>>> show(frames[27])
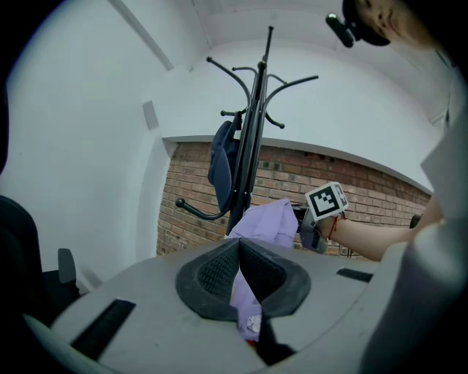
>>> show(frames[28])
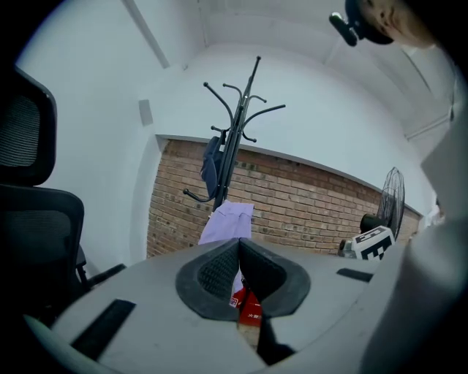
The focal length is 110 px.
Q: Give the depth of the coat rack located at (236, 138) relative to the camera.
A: 440 millimeters
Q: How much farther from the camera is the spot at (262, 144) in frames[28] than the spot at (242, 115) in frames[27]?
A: 397 millimeters
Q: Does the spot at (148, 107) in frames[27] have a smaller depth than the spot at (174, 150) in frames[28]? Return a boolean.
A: true
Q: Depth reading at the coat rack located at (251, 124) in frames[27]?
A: 270 millimeters
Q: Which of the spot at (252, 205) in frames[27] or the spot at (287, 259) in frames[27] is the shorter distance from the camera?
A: the spot at (287, 259) in frames[27]
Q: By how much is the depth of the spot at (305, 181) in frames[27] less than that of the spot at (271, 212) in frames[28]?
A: 206 millimeters
